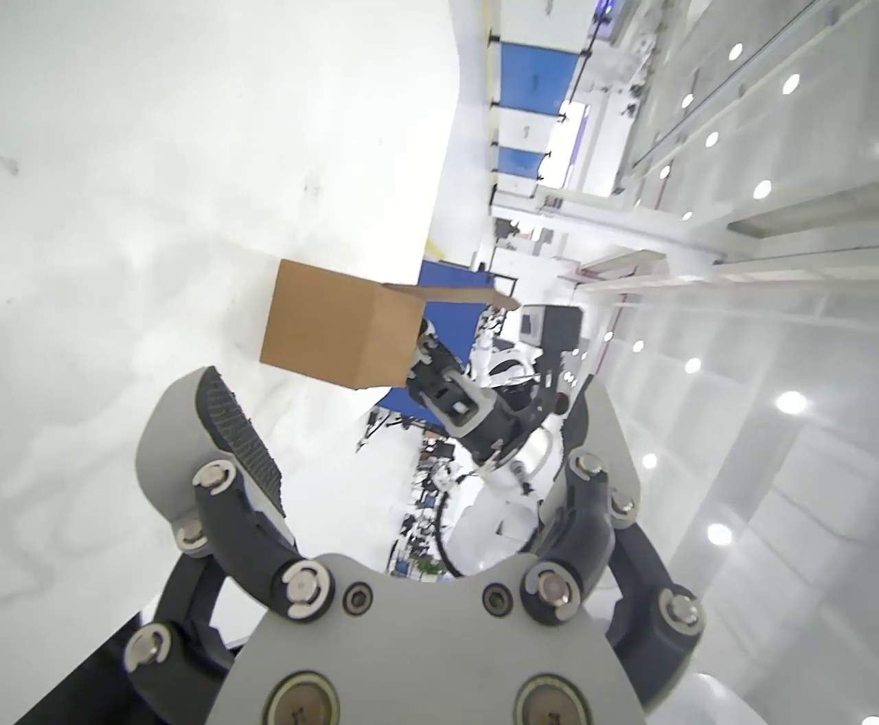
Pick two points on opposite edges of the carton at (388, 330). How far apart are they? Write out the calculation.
Physical size: about 7.6 cm
Endpoints: (381, 385), (395, 285)
Size in pixels = sqrt((395 - 381)^2 + (385 - 285)^2) = 101 px
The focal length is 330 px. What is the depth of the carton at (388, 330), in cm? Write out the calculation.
Depth = focal length * physical size / size in pixels = 330 * 7.6 / 101 = 24.8 cm
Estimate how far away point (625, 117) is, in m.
5.725
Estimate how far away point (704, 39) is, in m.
4.625
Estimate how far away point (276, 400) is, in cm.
28.4
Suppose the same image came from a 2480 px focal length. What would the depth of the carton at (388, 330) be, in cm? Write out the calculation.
Depth = focal length * physical size / size in pixels = 2480 * 7.6 / 101 = 186.6 cm
